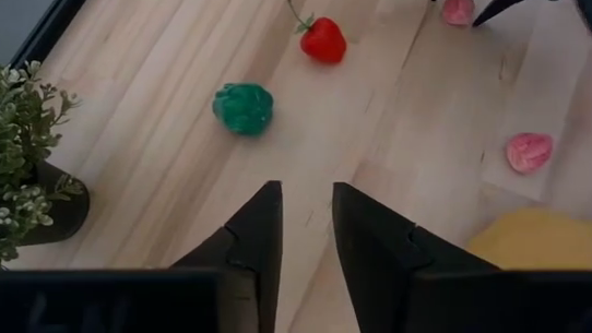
### For the tool to point directly at the red strawberry at (323, 45), does it move up or down in the camera picture?
up

### Work out how far left or right the fruit at (530, 146) is from the claw. I need it in centimetres. Round it.
right: 18cm

### Distance the end effector must still advance to come level with the red strawberry at (323, 45) in centimetres? Round it.
24cm

